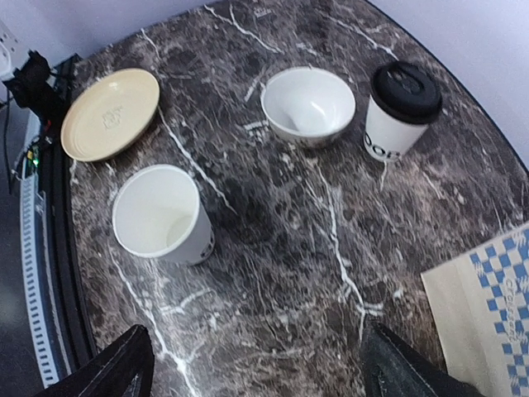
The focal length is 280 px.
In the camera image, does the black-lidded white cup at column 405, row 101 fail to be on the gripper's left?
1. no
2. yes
2. yes

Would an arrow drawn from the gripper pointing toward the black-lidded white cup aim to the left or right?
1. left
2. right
2. right

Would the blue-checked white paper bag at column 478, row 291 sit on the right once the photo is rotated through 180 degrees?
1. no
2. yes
1. no

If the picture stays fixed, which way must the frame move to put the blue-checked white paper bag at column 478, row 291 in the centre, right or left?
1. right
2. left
1. right

